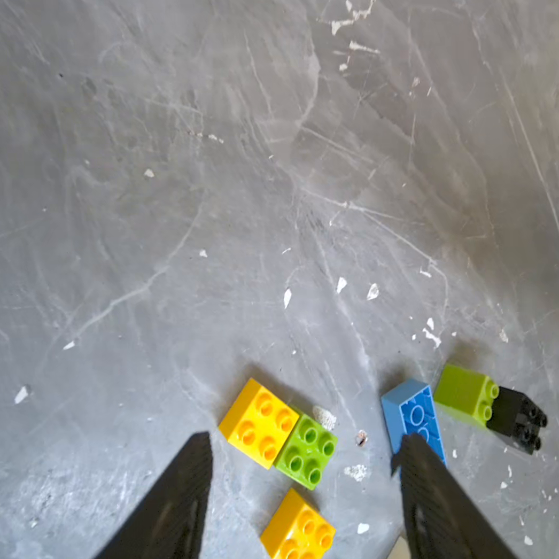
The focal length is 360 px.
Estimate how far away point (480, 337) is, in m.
0.326
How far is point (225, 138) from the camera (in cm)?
21.6
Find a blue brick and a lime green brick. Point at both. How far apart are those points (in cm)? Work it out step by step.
Blue brick: at (410, 414), depth ≈ 25.2 cm
Lime green brick: at (466, 391), depth ≈ 27.4 cm
Difference in the image plane ≈ 5.1 cm
Depth difference = 27.4 − 25.2 = 2.2 cm
Straight-line distance = √(difference in the image plane² + depth difference²) = √(5.1² + 2.2²) = 5.6 cm
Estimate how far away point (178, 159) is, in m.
0.202
